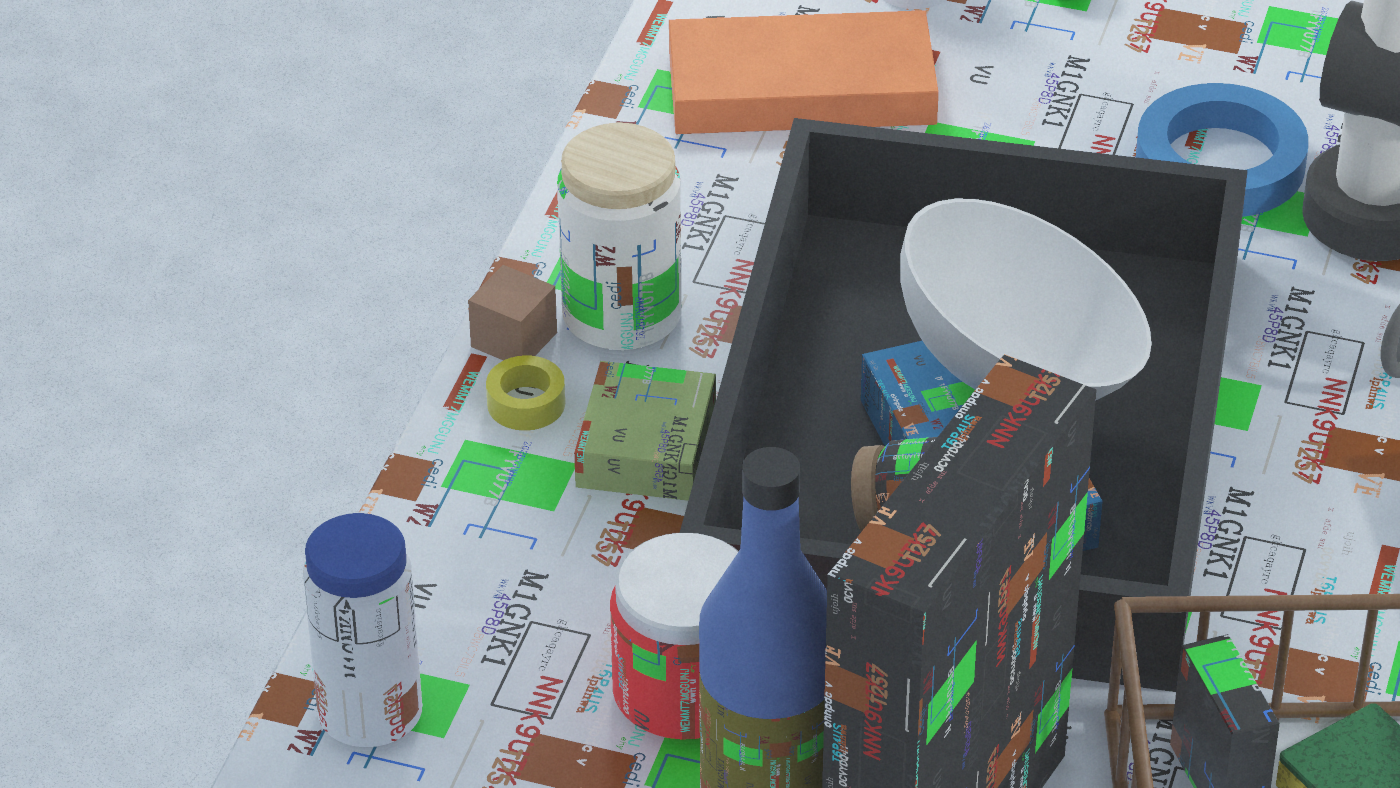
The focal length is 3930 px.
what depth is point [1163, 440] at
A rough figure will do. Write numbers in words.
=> two hundred forty-eight centimetres
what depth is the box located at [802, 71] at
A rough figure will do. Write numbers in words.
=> two hundred seventy-two centimetres
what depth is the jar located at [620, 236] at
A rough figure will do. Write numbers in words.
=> two hundred forty-eight centimetres
